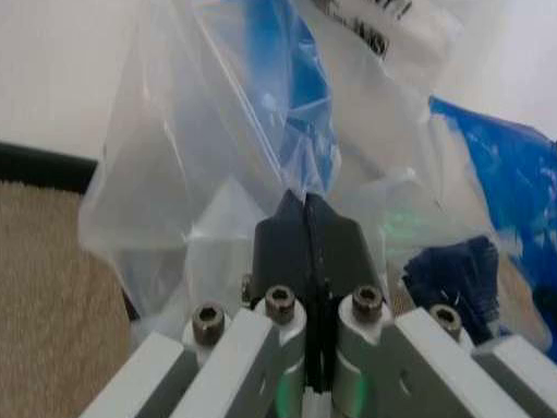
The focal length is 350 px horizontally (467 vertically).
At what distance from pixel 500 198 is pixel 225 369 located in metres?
0.209

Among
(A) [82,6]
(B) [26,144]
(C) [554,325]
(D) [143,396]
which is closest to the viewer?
(D) [143,396]

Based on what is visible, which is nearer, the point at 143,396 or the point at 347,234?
the point at 143,396

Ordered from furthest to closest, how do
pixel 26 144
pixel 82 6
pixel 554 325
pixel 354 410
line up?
pixel 26 144
pixel 82 6
pixel 554 325
pixel 354 410

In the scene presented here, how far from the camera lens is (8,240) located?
445mm

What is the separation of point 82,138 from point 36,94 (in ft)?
0.212

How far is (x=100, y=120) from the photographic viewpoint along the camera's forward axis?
1.503 ft

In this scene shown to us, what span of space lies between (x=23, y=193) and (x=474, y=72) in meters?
0.652

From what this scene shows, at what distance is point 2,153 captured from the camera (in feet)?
1.507

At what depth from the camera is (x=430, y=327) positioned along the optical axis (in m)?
0.075

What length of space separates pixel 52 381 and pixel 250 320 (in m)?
0.408

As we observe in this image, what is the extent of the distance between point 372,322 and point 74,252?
485mm

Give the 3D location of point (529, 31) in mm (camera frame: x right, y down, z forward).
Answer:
(343, -182, 492)

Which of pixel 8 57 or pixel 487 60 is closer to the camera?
pixel 8 57

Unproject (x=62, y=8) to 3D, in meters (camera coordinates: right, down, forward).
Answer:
(-0.233, -0.162, 0.374)

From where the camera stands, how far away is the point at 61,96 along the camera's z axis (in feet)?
1.414

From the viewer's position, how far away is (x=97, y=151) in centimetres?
48.7

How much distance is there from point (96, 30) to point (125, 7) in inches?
1.63

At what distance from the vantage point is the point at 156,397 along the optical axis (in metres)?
0.068

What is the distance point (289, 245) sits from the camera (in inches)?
4.29

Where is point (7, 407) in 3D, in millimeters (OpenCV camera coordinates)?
(-279, 153, 356)

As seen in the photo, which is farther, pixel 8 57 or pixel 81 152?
pixel 81 152

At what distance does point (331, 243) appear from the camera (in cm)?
10.8
